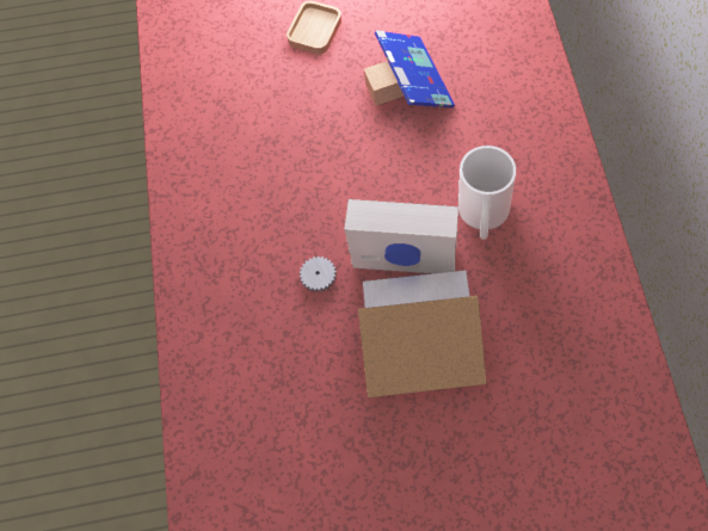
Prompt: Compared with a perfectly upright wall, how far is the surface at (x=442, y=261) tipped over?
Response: 0 degrees

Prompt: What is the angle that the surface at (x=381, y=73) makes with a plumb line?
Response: 90 degrees

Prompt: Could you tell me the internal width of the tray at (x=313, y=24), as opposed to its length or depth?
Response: 59 mm

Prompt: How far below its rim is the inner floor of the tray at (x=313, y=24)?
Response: 12 mm

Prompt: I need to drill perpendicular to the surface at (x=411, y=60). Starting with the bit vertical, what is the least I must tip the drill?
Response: 34 degrees

